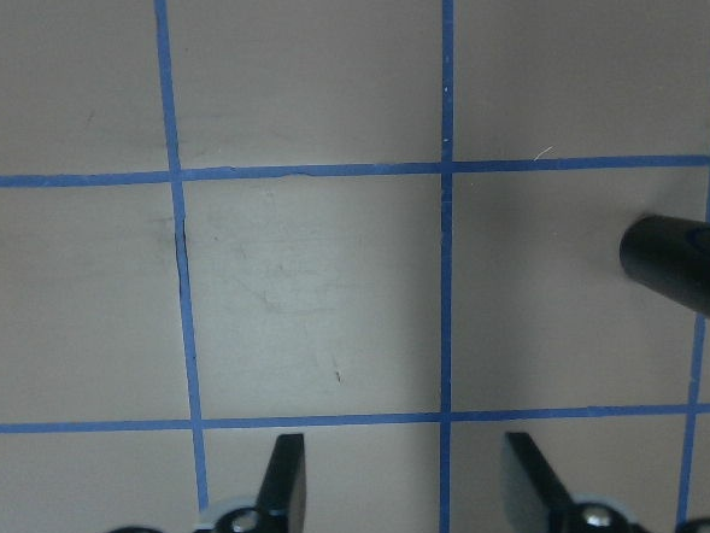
Tell me how far into the scene pixel (474,492) sits, measured from the camera.
A) 0.558 m
B) 0.332 m
C) 0.197 m
D) 0.117 m
Answer: A
What's the camera's distance to pixel (321,469)?
A) 0.553 m
B) 0.279 m
Answer: A
What is the depth value of pixel (385,357)?
A) 0.310 m
B) 0.904 m
C) 0.530 m
Answer: C
Does the camera see pixel (447,24) from a shorter distance than pixel (333,485)?
A) No
B) Yes
Answer: B
Please compute the straight-line distance between pixel (687,201) and pixel (216,191).
A) 1.073 m
B) 0.675 m
C) 0.425 m
Answer: C
distance from camera to pixel (216,191)?
A) 0.498 m
B) 0.329 m
Answer: A
distance camera pixel (687,201)
A) 0.163 m
B) 0.878 m
C) 0.500 m
D) 0.285 m
Answer: C
